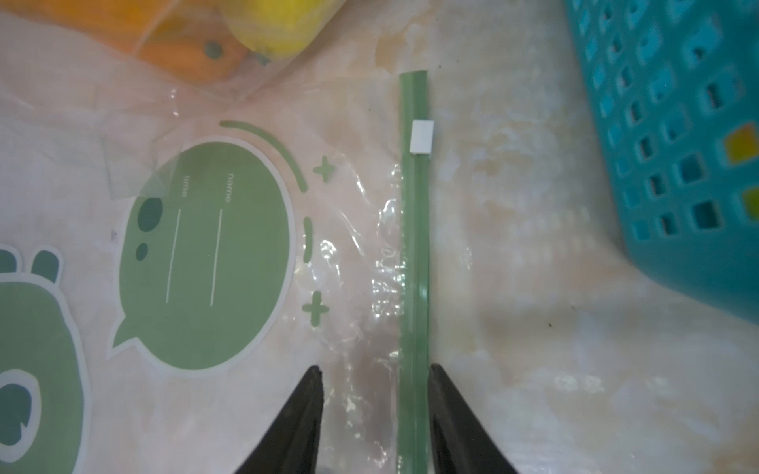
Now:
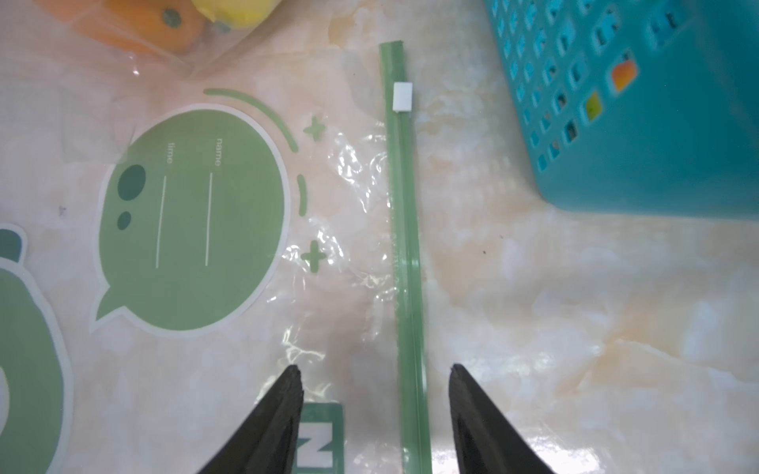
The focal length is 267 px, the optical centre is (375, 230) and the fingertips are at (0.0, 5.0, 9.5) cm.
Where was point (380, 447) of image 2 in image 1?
out of view
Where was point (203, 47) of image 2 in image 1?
[239, 79]
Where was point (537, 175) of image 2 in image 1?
[631, 240]
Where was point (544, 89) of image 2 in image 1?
[661, 146]
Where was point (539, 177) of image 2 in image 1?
[634, 244]
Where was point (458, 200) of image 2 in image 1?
[519, 257]
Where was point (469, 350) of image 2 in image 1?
[522, 443]
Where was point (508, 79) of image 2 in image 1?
[596, 113]
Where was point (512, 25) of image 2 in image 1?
[611, 51]
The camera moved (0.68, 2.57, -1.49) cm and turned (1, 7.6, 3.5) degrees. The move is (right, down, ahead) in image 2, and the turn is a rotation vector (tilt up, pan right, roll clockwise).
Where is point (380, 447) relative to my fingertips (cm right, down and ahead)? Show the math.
Match in image 1: out of view, so can't triangulate
Estimated depth ~ 11.4 cm
Right of the camera ~ 0.2 cm
Down from the camera ~ 8.7 cm
From the fingertips = (right, down, depth) - fingertips = (0.2, 8.7, 11.4) - (0.0, 5.0, 9.5) = (0.2, 3.7, 1.9) cm
Is that point where the fingertips would close? no
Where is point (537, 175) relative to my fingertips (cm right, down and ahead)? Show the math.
Match in image 1: (631, 240)
Lens distortion: small
With the camera's turn undone = (631, 240) rotated by (-1, -7.6, -3.5) degrees = (571, 230)
Shift in y = 230 - 175 = 55 px
Pixels from centre = 230 - 230 = 0 px
Depth = (focal length * move down - pixels from centre * move ahead) / shift = (267 * 2.57 - 0 * (-1.49)) / 55 = (686.19 - 0) / 55 = 686.19 / 55 = 12.5 cm
Right of the camera ~ 7.6 cm
Down from the camera ~ -2.4 cm
From the fingertips = (right, down, depth) - fingertips = (7.6, -2.4, 12.5) - (0.0, 5.0, 9.5) = (7.6, -7.4, 3.0) cm
Is that point where the fingertips would close? no
